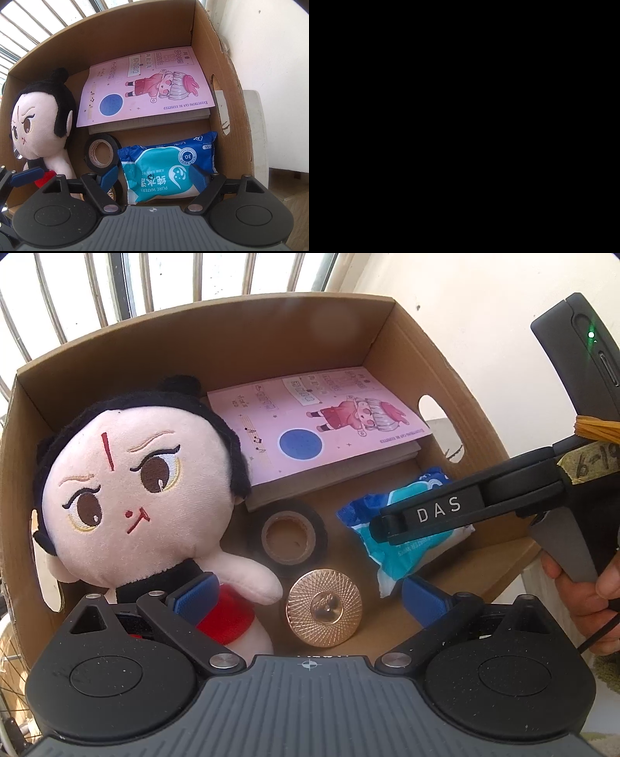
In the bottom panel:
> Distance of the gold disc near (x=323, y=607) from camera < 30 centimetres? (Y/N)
Y
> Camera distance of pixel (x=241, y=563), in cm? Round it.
About 18 centimetres
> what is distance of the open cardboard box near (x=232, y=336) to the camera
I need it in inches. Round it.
About 8 inches
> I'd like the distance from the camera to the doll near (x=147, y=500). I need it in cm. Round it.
About 14 centimetres
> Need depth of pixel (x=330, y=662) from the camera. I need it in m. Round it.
About 0.06 metres
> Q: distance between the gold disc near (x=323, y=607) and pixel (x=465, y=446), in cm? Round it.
About 20 centimetres
